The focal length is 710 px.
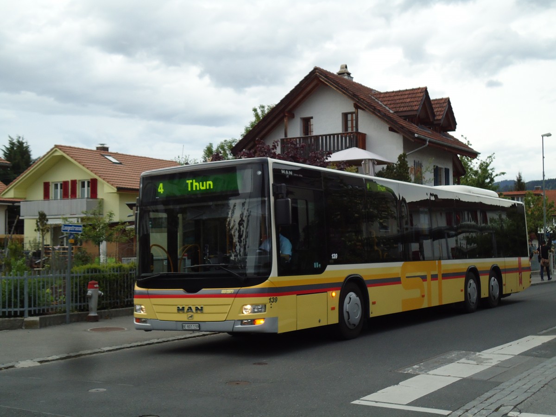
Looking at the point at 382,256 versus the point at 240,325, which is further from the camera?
the point at 382,256

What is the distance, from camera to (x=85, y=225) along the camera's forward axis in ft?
117

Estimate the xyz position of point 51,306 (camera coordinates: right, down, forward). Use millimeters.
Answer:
(-4737, 2037, 14930)

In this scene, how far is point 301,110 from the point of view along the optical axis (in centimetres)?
3581

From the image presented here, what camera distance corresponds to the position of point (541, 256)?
3447 centimetres

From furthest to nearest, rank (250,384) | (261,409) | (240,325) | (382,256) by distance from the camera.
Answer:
1. (382,256)
2. (240,325)
3. (250,384)
4. (261,409)

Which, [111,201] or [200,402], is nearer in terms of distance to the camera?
[200,402]

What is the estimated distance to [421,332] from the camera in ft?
43.9

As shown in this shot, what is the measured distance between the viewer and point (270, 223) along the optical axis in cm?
1041

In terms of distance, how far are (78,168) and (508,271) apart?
3712 centimetres

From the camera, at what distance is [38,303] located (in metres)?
14.7

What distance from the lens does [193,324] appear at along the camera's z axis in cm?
1071

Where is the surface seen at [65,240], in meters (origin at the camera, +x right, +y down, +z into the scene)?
(-11.72, 1.75, 39.34)

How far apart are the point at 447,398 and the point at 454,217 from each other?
32.9 feet

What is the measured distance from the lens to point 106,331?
13789 mm

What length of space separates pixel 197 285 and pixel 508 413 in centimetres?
536

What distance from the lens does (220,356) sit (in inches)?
427

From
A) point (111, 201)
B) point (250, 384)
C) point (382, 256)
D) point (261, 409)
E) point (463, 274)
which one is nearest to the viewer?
point (261, 409)

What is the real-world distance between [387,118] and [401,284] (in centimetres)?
1908

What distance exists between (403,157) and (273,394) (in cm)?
2147

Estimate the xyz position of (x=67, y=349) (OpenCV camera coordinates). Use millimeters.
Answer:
(-3407, 2282, 11562)

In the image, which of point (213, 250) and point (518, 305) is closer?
point (213, 250)

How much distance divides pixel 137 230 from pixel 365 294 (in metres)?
4.20
